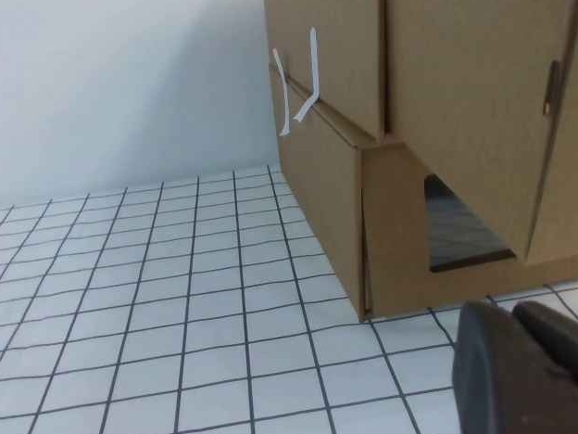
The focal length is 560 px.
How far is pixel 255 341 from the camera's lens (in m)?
0.420

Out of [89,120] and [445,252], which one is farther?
[89,120]

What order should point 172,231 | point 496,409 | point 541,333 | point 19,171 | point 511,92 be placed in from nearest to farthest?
1. point 496,409
2. point 541,333
3. point 511,92
4. point 172,231
5. point 19,171

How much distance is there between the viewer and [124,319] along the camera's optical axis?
1.523 feet

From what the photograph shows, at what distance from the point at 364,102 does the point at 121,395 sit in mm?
253

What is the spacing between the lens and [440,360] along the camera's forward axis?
0.383 metres

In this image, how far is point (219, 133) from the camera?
72.8cm

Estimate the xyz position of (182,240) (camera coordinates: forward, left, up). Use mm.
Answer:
(588, 112, -25)

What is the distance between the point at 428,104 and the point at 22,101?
0.546 metres

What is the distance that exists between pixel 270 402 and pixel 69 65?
1.586 feet

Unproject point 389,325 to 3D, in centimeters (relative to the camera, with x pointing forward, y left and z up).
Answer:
(42.4, -7.6, -8.2)

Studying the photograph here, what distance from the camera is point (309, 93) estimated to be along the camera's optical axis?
19.44 inches

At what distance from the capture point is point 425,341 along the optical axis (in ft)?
1.321

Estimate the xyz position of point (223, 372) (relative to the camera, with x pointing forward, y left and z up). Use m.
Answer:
(0.392, 0.046, -0.109)

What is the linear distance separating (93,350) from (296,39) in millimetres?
315

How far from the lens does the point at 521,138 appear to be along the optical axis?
0.713 feet

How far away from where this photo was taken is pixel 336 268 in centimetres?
48.7

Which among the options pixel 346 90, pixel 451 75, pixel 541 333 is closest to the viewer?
pixel 541 333

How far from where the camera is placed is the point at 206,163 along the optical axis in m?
0.745

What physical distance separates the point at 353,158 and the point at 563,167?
0.172 meters

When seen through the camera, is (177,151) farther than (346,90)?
Yes

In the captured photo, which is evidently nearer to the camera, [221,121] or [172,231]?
[172,231]

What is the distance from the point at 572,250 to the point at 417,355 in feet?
0.598
